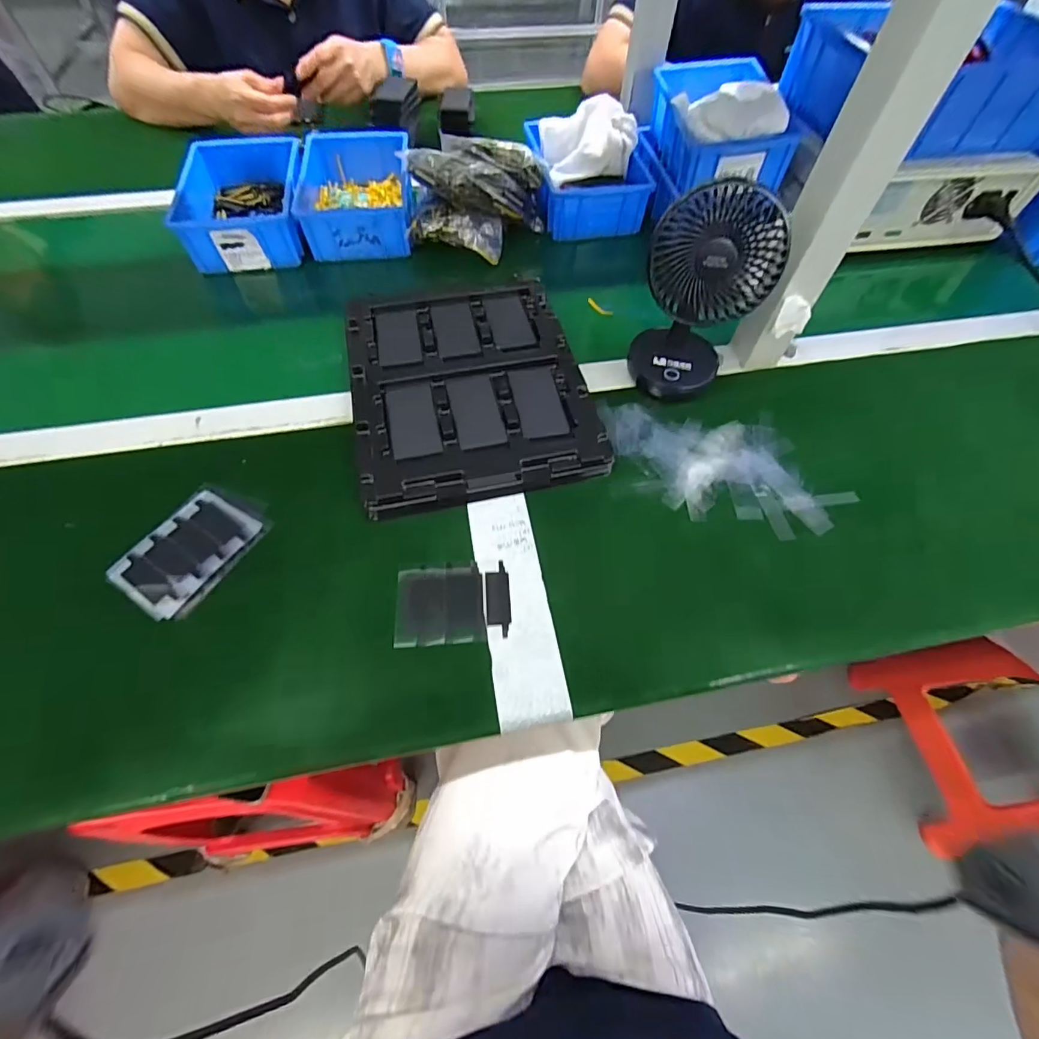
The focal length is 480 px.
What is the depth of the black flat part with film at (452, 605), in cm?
37.2
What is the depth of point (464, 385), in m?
0.453
